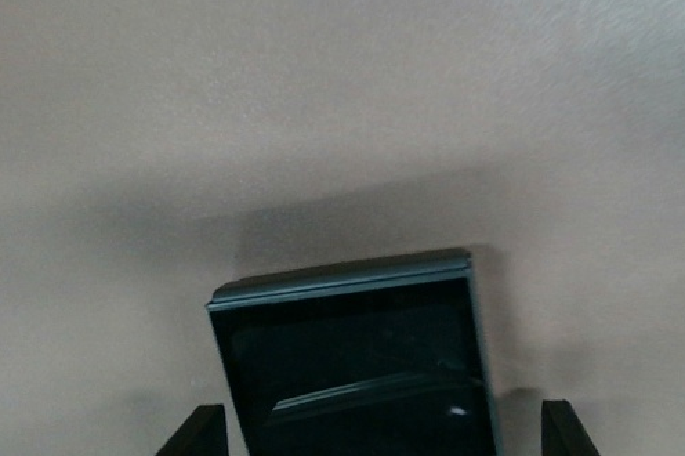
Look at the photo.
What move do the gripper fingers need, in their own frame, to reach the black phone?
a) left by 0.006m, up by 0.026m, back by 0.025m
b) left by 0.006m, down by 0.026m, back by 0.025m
a)
